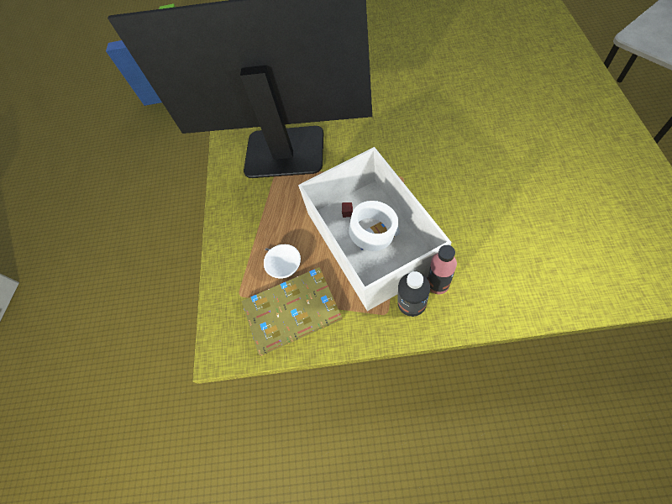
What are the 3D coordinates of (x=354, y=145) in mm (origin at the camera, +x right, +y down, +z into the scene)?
(50, -294, 1078)

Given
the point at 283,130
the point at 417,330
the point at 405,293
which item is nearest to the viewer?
the point at 405,293

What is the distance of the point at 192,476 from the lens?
156.0 centimetres

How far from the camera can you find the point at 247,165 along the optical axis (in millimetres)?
1080

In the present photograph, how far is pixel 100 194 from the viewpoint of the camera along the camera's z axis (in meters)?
2.33

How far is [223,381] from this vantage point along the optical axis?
67.71 inches

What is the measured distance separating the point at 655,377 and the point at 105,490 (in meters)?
2.23

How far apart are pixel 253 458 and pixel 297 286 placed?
1.04 metres

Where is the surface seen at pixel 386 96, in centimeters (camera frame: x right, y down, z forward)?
(15.0, -46.0, 115.1)

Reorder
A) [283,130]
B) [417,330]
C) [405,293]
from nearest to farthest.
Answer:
[405,293], [417,330], [283,130]

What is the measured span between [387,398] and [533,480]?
585 mm

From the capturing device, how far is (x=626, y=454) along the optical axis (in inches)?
55.70

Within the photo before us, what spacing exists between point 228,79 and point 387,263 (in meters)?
0.55

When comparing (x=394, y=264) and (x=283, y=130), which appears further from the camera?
(x=283, y=130)

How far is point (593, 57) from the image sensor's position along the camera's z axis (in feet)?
3.67

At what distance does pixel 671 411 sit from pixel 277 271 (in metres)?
1.59

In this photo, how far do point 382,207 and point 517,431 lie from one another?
1173 millimetres

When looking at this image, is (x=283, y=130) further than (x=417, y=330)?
Yes

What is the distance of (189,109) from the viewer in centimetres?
96.0

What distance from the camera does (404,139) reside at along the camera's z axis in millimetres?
1065

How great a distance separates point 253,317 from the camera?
86.3 centimetres

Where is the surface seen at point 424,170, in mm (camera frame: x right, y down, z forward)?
(229, -210, 1008)
